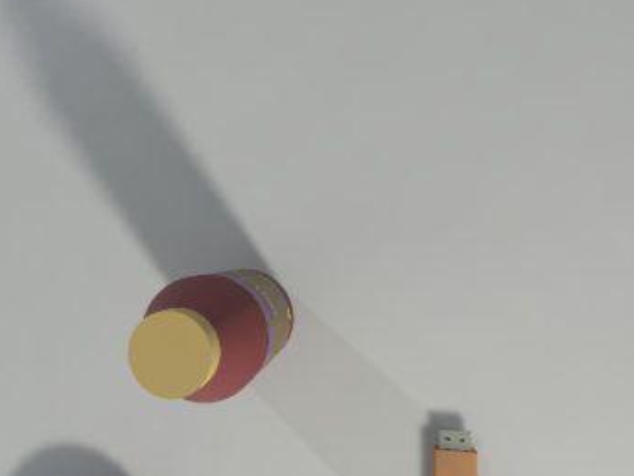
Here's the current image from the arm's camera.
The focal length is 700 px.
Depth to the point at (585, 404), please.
~36 centimeters
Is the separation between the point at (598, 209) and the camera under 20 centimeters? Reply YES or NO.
NO
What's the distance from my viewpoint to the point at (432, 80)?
~37 centimeters
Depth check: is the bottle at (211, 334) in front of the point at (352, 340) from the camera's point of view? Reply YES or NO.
YES
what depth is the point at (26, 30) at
~39 centimeters
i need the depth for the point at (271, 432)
~38 centimeters
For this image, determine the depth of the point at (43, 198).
~39 centimeters
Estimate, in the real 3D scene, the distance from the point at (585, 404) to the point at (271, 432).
~15 centimeters
